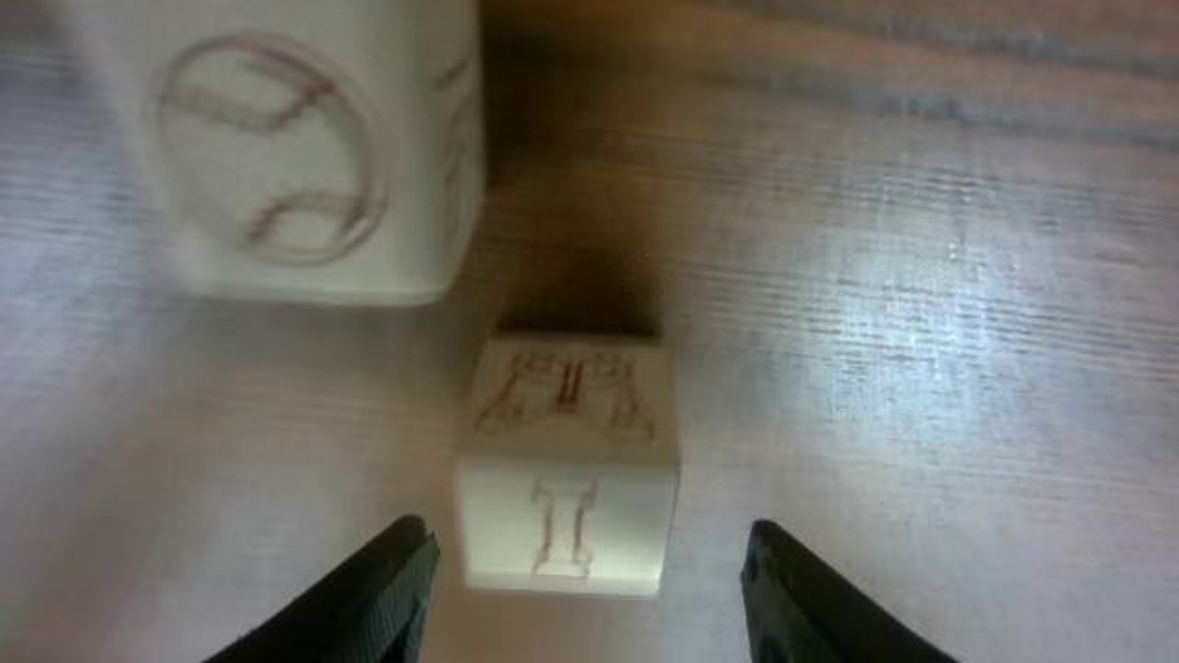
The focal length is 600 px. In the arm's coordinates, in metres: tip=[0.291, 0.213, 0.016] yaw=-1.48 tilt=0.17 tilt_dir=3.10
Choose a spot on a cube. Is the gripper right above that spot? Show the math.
Cube: pixel (566, 476)
Where the gripper would land: (582, 548)
Error right in the picture ≈ -0.002 m
Error up in the picture ≈ 0.020 m
Picture right, in the arm's axes = (cos(yaw), sin(yaw)) = (cos(-1.48), sin(-1.48)) = (0.091, -0.996)
Picture up, in the arm's axes = (-sin(yaw), cos(yaw)) = (0.996, 0.091)
Move = error right × picture right + error up × picture up = -0.002 × (0.091, -0.996) + 0.020 × (0.996, 0.091) = (0.020, 0.004) m
New position = tip + move = (0.291, 0.213) + (0.020, 0.004) = (0.311, 0.217) m
Length of the move = √(0.020² + 0.004²) = 0.02040 m
Lined up (within 0.02 m)? 0.02040 ≥ 0.02, so no
